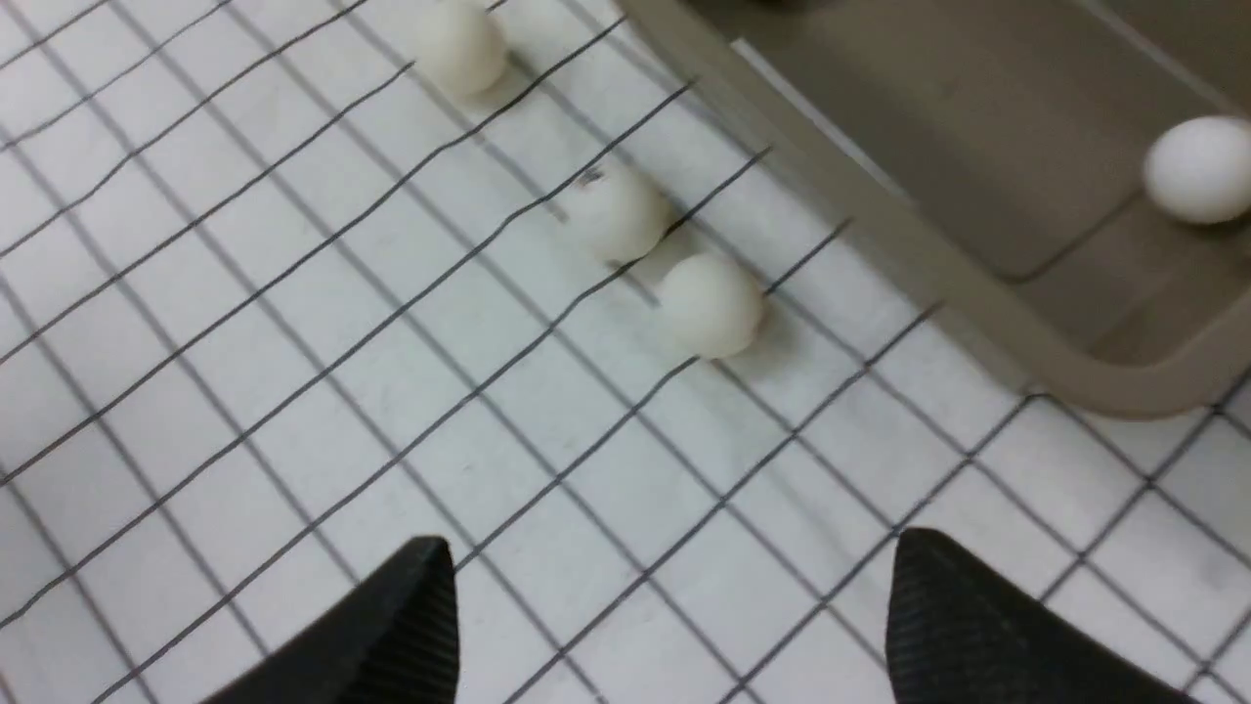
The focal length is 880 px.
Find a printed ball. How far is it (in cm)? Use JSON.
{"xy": [616, 212], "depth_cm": 33.2}
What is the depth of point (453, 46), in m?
0.371
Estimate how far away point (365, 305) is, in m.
0.363
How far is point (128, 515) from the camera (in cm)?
33.6
